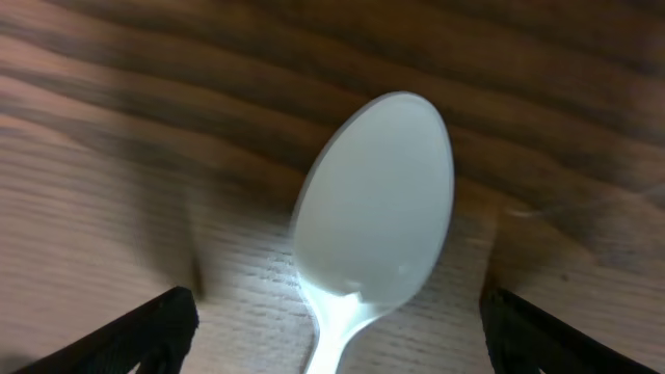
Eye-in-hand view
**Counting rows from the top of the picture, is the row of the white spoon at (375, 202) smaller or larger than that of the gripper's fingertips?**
smaller

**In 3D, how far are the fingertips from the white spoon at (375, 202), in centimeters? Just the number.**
3.3

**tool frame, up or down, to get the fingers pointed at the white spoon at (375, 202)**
up

